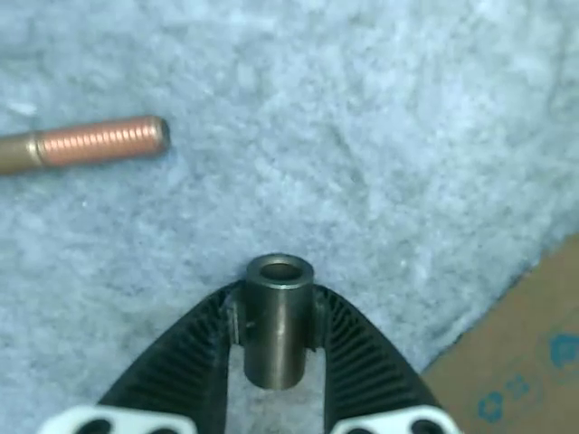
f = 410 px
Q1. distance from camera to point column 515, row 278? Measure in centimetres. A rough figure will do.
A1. 11 cm

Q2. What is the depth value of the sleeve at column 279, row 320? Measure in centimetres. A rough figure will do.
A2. 10 cm

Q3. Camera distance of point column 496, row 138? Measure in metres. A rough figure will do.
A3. 0.10 m

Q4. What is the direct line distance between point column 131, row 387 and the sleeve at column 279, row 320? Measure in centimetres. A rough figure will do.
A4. 4 cm

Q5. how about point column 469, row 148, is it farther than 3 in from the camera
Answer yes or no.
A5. Yes

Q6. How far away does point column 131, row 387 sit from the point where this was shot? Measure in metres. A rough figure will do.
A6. 0.08 m

